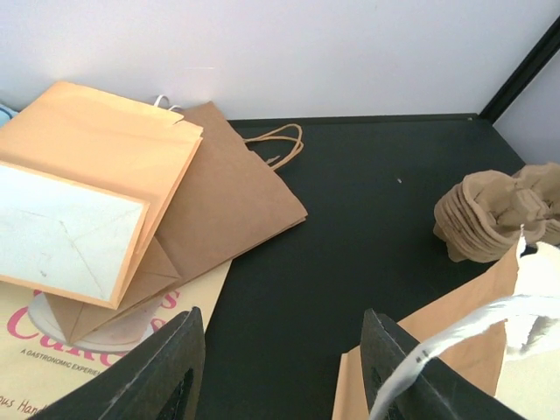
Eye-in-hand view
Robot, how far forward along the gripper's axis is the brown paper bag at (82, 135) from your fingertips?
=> That'd be 33.8 centimeters.
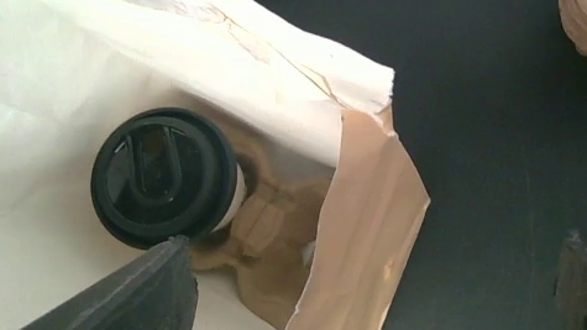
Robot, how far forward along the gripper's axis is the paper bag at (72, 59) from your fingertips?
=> That'd be 17.8 centimeters.
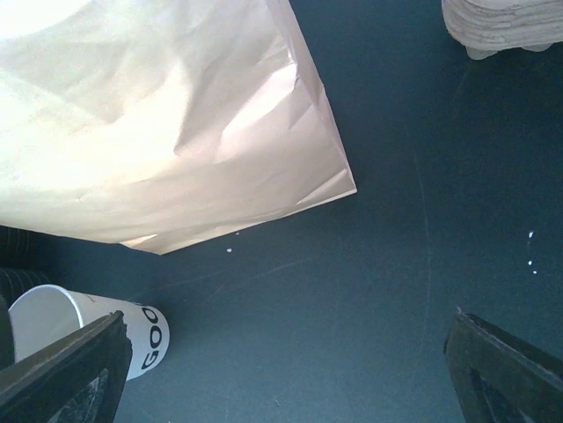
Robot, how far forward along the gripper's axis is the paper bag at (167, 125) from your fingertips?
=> That'd be 5.3 centimeters.
